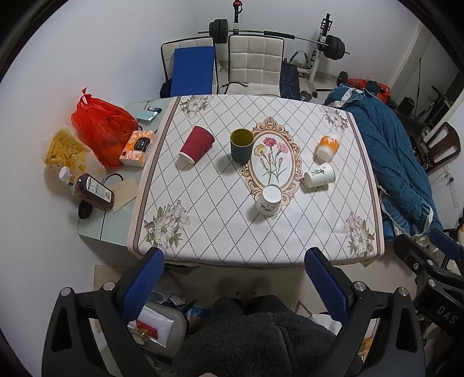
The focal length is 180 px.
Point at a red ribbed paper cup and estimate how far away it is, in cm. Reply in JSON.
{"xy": [196, 144], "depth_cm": 54.3}
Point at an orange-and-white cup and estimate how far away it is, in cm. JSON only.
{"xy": [327, 146], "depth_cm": 53.9}
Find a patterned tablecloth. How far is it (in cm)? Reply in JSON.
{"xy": [220, 220], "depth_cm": 52.0}
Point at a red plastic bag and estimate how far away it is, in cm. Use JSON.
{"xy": [101, 124], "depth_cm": 48.2}
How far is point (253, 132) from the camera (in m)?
0.637
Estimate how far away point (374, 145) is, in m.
1.071
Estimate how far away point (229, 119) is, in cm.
66.4
